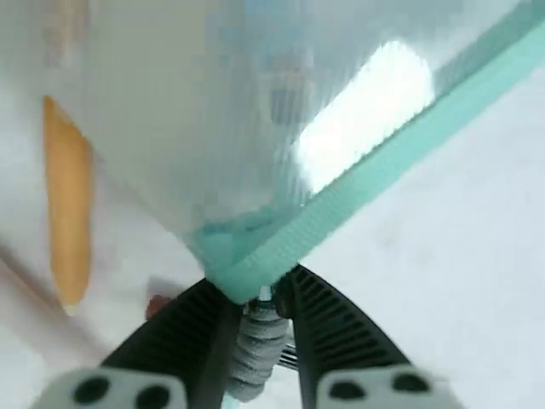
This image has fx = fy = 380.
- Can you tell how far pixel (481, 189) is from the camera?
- Around 14.8 cm.
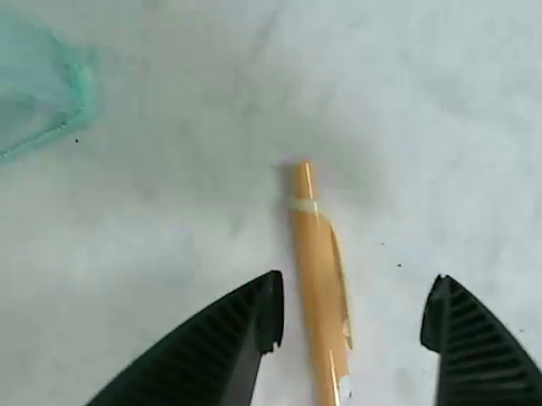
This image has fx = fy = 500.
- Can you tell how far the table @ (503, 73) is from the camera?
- Around 16.7 cm.
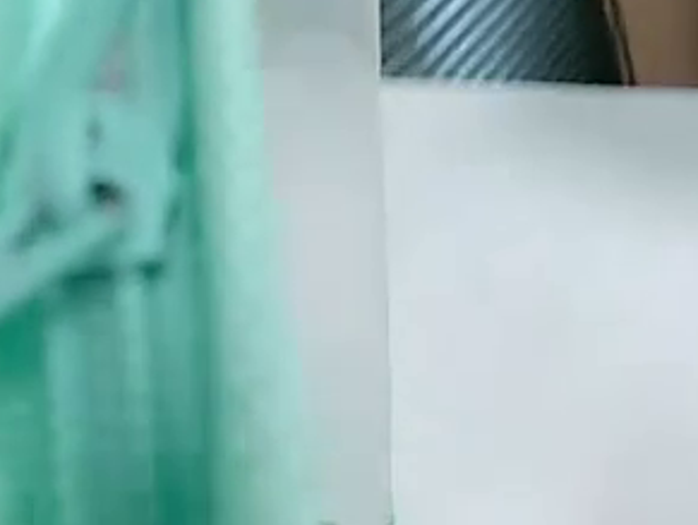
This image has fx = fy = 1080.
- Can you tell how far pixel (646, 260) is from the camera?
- Around 41.6 cm.
